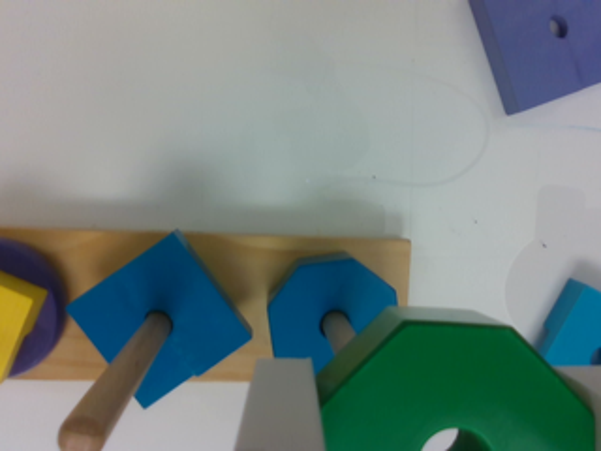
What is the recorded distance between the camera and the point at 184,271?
0.29 meters

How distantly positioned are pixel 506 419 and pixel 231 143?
26.3 centimetres

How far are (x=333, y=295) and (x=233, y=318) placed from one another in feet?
0.17

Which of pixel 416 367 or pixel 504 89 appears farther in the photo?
pixel 504 89

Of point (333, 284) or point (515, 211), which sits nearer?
point (333, 284)

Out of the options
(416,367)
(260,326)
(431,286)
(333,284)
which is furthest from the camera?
(431,286)

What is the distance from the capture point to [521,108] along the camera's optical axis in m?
0.34

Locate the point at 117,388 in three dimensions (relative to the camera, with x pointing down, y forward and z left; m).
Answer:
(0.056, 0.198, 0.063)

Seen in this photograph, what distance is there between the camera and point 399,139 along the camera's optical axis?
1.149ft

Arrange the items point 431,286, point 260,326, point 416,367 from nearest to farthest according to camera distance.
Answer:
1. point 416,367
2. point 260,326
3. point 431,286

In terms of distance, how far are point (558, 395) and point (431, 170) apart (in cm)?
25.4

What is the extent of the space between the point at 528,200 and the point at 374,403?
283 mm

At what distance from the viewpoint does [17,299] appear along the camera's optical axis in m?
0.29

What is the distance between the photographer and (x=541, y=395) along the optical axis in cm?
11.0

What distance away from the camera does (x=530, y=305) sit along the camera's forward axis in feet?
1.19

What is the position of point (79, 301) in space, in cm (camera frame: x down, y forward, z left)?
(4.0, 29.8, 11.4)

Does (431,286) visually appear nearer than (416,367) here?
No

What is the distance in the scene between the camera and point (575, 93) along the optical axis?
1.159ft

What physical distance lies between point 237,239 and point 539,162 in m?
0.19

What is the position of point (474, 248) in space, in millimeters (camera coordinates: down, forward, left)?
(15, 358, -107)

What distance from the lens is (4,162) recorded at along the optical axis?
0.34 metres

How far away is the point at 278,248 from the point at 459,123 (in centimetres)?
13.4

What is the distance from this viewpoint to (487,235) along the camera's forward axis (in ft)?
1.18
